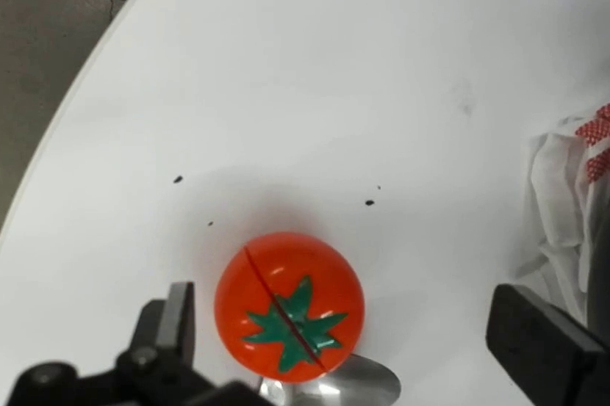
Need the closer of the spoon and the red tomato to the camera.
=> red tomato
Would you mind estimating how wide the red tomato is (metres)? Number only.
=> 0.055
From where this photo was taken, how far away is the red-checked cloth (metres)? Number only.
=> 0.220
